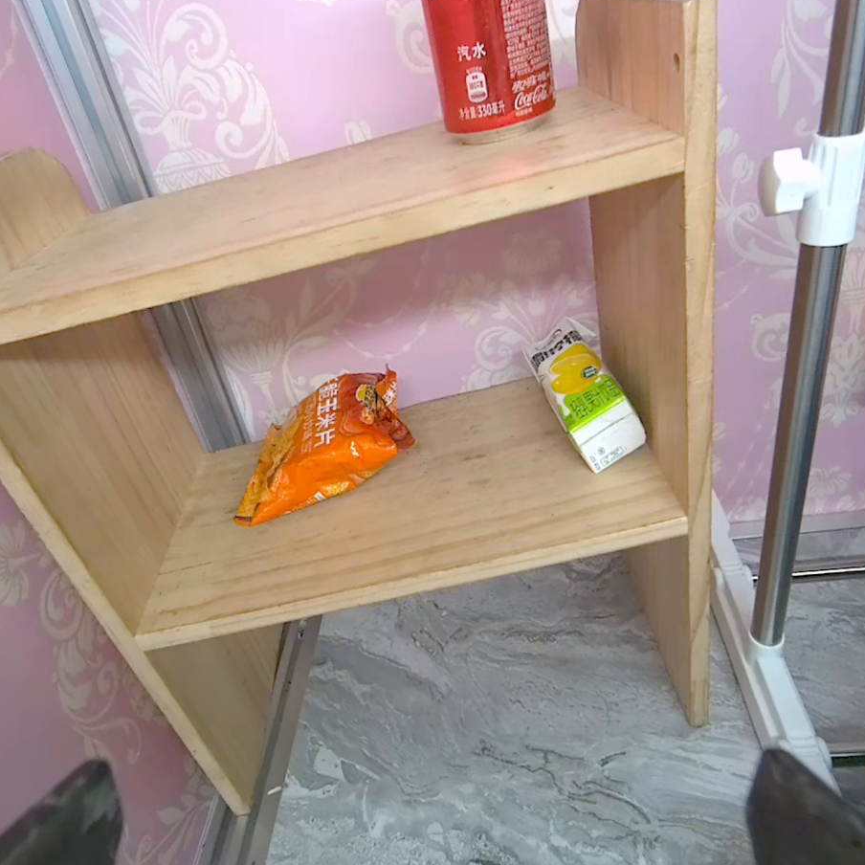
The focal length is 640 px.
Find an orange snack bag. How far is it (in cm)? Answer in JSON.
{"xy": [343, 432], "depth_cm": 46.9}
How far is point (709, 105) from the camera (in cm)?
28.1
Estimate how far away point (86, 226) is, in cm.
45.1
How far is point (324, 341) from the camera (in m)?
0.622
